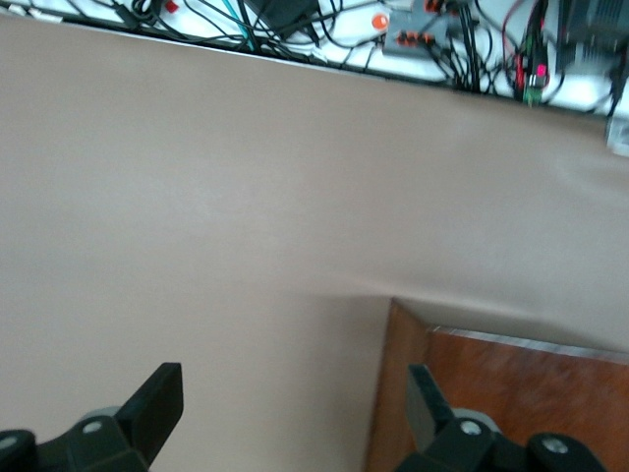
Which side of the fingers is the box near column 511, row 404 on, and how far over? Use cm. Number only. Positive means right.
22.6
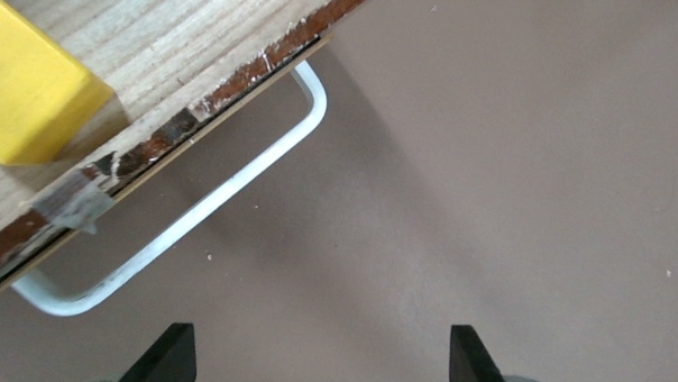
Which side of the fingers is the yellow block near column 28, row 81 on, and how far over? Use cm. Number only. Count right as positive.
-10.9
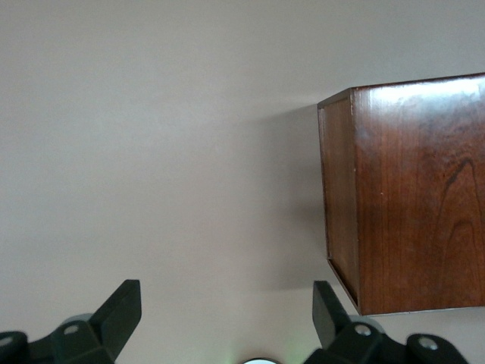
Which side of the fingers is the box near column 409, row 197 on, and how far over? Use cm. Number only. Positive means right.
24.6
